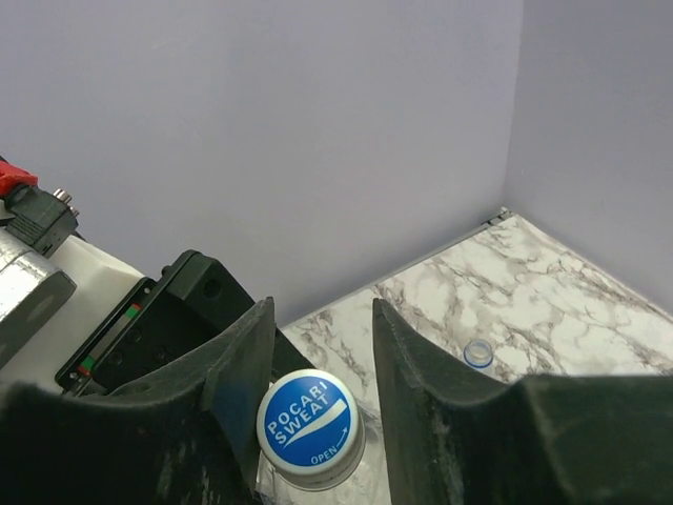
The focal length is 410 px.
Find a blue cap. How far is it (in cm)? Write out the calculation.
Pixel: (309, 425)
Endpoints: (261, 446), (358, 414)
Size in the image = √((358 − 261)² + (446 − 414)²) = 102 px
Real size ≈ 2.8 cm
Distance = focal length × real size / size in the image = 410 × 2.8 / 102 = 11.3 cm
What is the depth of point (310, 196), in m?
0.68
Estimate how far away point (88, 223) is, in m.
0.54
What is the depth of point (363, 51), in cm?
57.8
